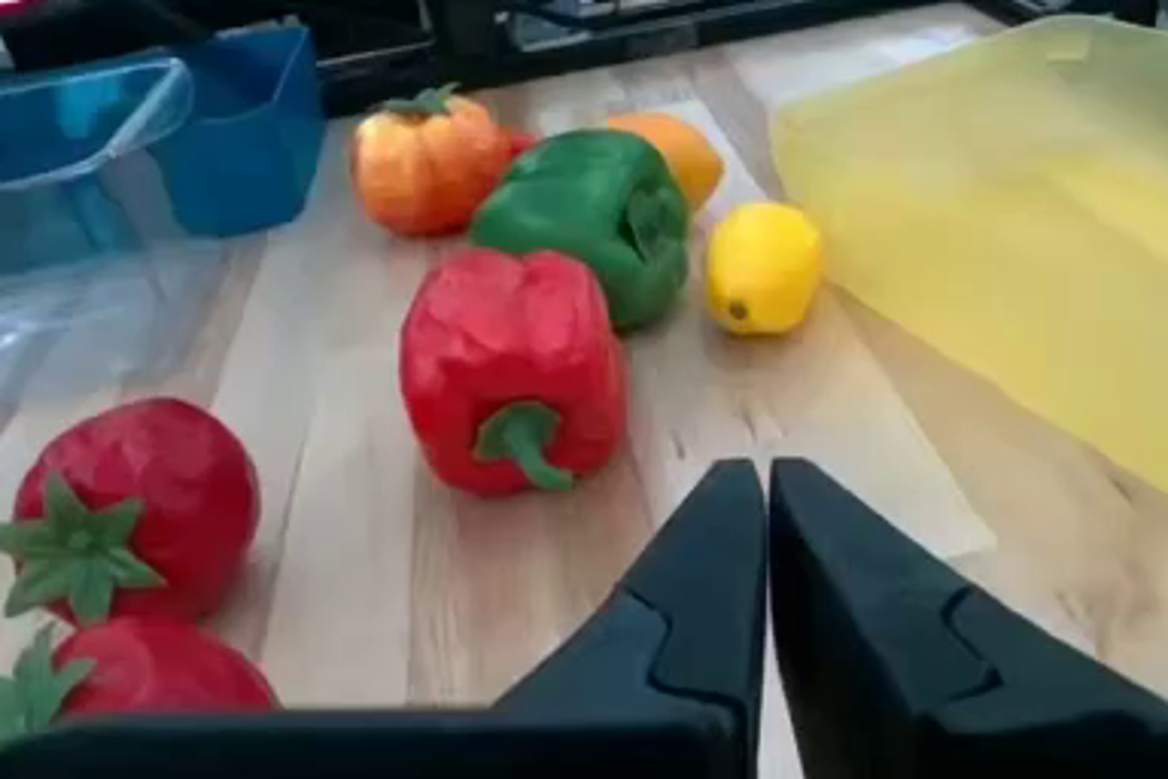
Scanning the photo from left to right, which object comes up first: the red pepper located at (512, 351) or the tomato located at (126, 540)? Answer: the tomato
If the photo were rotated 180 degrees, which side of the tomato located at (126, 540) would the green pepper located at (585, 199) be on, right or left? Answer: left
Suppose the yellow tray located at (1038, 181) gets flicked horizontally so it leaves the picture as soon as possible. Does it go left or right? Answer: right
